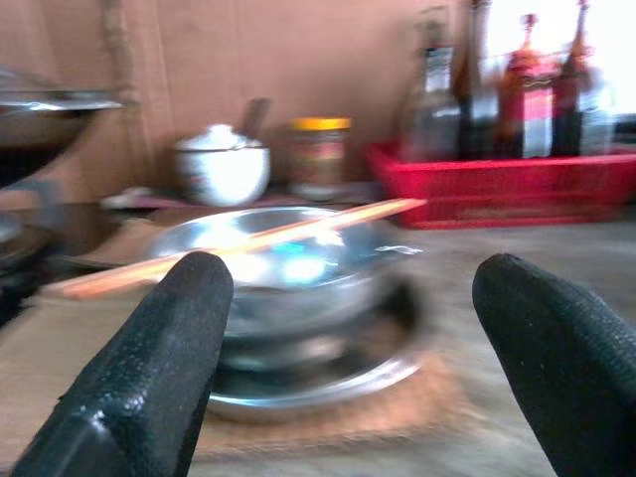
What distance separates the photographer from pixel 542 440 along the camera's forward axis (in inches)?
3.02

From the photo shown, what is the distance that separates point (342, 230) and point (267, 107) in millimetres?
427

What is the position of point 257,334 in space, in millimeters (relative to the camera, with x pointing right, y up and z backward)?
(-28, -48, -195)

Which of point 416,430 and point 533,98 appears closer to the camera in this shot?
point 416,430

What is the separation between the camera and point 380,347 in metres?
0.212

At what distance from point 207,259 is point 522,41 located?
1.927 ft

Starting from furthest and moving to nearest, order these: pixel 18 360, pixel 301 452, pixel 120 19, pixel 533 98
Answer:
pixel 120 19 > pixel 533 98 > pixel 18 360 > pixel 301 452

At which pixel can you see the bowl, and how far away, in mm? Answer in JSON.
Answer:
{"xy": [283, 263], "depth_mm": 261}

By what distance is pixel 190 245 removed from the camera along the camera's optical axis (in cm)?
25.7

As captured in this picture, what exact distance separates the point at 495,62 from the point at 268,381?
0.493m

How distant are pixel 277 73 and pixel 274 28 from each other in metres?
0.062

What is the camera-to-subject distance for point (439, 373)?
227 mm

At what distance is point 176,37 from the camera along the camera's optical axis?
60.0cm

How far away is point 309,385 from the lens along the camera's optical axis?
18.5 cm

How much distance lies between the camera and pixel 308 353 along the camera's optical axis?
20.2 centimetres

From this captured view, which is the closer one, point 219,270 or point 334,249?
point 219,270

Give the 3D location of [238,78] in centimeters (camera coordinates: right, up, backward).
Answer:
(-12.1, 24.0, -62.2)

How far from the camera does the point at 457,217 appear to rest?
0.487 m
